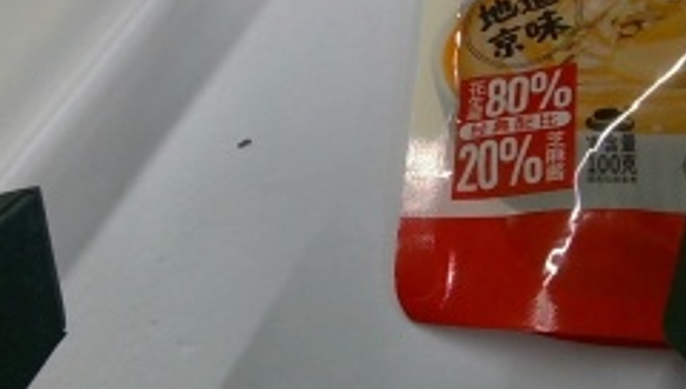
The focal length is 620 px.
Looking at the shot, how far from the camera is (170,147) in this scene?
15.7 centimetres

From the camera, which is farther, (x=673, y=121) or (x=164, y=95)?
(x=164, y=95)

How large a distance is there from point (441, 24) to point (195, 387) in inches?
3.82

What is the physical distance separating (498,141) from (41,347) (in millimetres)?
89

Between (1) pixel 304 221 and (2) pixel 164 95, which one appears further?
(2) pixel 164 95

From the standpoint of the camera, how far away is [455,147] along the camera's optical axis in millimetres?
129

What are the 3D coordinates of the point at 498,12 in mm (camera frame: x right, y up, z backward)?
(34, 40, -140)

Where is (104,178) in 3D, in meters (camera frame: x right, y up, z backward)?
(-0.061, 0.004, -0.157)

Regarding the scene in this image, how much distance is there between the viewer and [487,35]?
139 millimetres

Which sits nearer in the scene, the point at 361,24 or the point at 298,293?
the point at 298,293

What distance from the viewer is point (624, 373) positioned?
0.109 meters

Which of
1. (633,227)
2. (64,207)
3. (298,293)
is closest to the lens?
(633,227)

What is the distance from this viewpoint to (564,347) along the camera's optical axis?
4.47 inches

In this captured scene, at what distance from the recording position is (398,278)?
0.123 m

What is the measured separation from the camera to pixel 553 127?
4.76 inches

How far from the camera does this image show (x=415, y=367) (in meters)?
0.118

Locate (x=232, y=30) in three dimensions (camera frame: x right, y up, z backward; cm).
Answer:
(-3.0, 4.5, -17.1)

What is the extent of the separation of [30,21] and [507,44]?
114 mm

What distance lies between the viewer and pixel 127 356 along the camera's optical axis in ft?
0.434

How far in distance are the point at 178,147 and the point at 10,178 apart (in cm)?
4.9

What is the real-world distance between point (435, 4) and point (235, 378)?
9.6 cm

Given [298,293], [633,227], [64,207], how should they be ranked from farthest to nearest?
[64,207]
[298,293]
[633,227]
